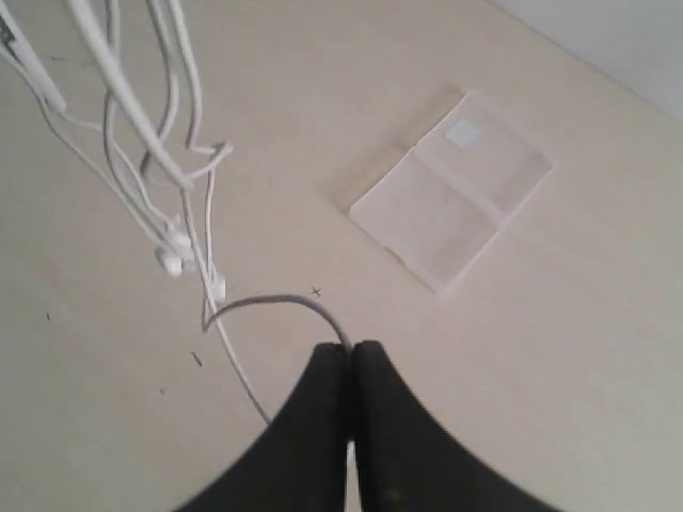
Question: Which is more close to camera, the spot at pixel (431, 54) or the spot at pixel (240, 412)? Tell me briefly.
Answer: Closer: the spot at pixel (240, 412)

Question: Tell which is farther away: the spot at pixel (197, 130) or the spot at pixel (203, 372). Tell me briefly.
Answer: The spot at pixel (197, 130), it's more distant.

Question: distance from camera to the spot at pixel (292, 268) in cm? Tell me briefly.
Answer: The spot at pixel (292, 268) sits about 44.6 centimeters away.

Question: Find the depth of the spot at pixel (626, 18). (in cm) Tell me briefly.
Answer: About 50.0 centimeters.

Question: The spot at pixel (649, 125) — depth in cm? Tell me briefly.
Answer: It's roughly 55.9 centimeters from the lens.

